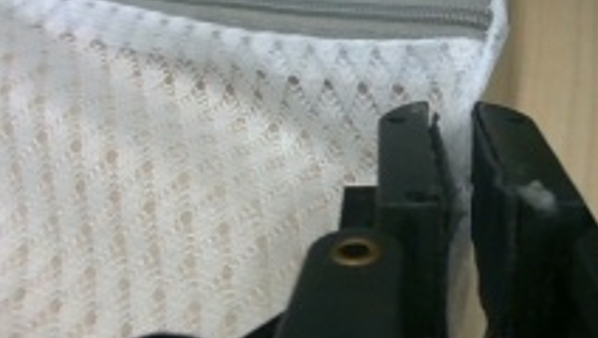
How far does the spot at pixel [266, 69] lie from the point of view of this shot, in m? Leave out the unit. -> 0.135
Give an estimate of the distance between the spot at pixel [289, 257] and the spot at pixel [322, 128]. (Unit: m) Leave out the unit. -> 0.029
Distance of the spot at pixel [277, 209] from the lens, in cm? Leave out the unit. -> 11.9
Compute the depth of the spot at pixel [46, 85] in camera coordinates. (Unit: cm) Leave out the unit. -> 14.5
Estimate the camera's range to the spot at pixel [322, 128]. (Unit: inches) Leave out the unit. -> 5.0
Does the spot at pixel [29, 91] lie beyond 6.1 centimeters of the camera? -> yes
